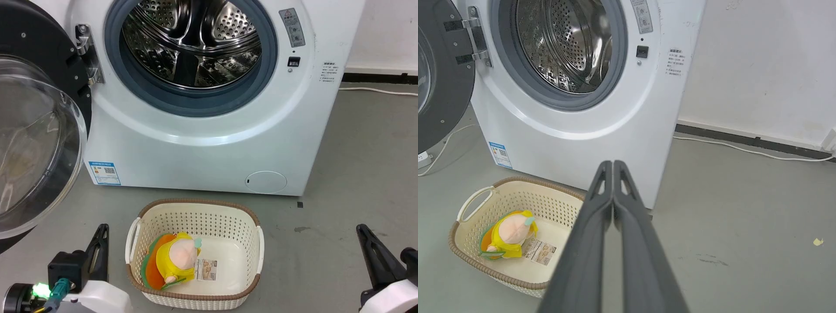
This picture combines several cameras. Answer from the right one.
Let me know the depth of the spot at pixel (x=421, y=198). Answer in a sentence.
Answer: The distance from the camera to the spot at pixel (x=421, y=198) is 66.4 cm.
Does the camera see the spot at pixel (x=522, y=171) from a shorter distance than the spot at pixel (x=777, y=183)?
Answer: Yep.
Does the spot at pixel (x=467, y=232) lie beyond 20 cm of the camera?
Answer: Yep.
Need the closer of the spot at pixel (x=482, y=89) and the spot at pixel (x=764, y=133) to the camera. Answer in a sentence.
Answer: When the spot at pixel (x=482, y=89) and the spot at pixel (x=764, y=133) are compared by distance to the camera, the closer is the spot at pixel (x=482, y=89).
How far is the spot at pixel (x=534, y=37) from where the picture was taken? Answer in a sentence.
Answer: In this image, the depth of the spot at pixel (x=534, y=37) is roughly 61.0 cm.
